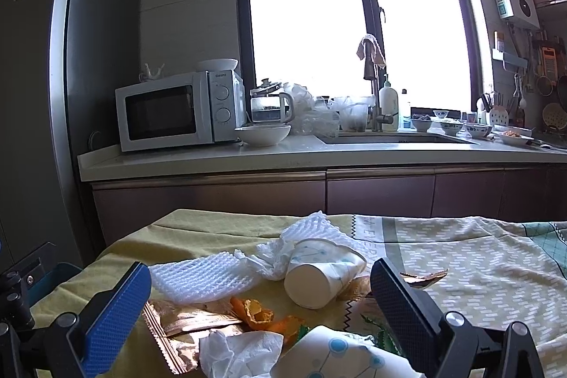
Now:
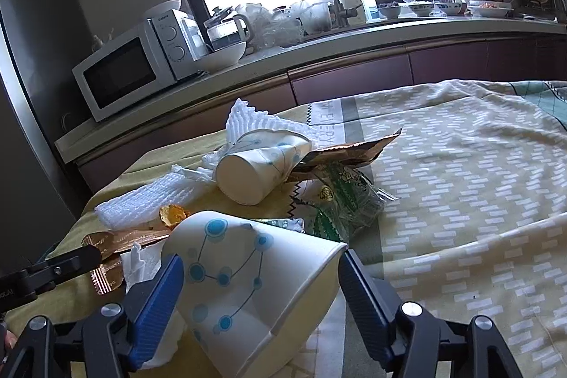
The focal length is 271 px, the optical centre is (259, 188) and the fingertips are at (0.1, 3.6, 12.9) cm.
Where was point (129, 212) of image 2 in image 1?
[196, 290]
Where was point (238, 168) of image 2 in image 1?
[313, 278]
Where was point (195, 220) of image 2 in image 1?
[317, 335]
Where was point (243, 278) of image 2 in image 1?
out of view
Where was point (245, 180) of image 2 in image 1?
[316, 290]
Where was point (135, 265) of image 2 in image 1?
[220, 353]
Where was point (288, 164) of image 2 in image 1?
[349, 279]
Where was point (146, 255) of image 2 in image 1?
[230, 345]
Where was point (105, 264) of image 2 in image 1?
[173, 341]
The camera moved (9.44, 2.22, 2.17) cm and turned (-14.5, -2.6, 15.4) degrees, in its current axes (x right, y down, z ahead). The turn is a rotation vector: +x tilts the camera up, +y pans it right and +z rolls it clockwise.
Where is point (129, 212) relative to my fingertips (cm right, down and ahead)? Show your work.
In image 1: (196, 290)
Lens distortion: too large to triangulate
Depth by eye ≈ 23.9 cm
Right of the camera ≈ -12.5 cm
Down from the camera ≈ 2.3 cm
From the fingertips = (right, down, depth) - fingertips = (-12.5, 2.3, 23.9) - (0.1, 3.6, 12.9) = (-12.6, -1.3, 11.0) cm
Between the fingers? no
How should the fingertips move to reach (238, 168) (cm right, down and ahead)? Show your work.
In image 1: (313, 278)
Lens distortion: small
With the camera's turn undone = (313, 278) rotated by (14.5, 2.6, -15.4) degrees = (336, 189)
Shift in x = 336 - 238 = 98 px
Pixels from centre = 336 - 259 = 77 px
Depth = (focal length * move right - pixels from centre * move ahead) / shift = (271 * 9.44 - 77 * 2.17) / 98 = (2558.24 - 167.09) / 98 = 2391.15 / 98 = 24.4 cm
Right of the camera = (x - centre x) * depth / focal length = (238 - 259) * 24.4 / 271 = -1.9 cm
Down from the camera = (y - centre y) * depth / focal length = (168 - 188) * 24.4 / 271 = -1.8 cm
From the fingertips = (right, down, depth) - fingertips = (-1.9, -1.8, 24.4) - (0.1, 3.6, 12.9) = (-2.0, -5.4, 11.5) cm
Between the fingers? no
